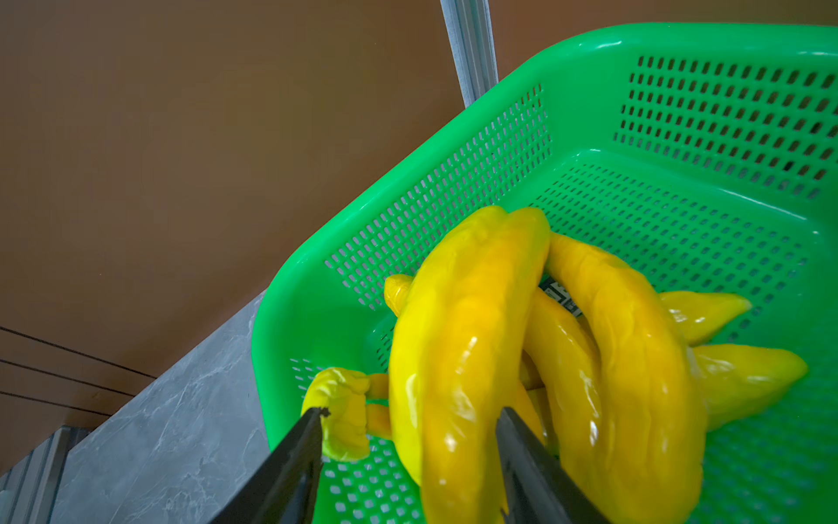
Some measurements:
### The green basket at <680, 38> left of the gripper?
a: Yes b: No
b

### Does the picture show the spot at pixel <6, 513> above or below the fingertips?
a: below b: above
a

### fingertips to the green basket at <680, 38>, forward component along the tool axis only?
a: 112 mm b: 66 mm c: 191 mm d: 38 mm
c

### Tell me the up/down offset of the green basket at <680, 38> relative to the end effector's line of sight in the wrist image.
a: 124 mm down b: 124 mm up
b

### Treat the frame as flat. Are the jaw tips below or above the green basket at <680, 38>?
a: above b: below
b

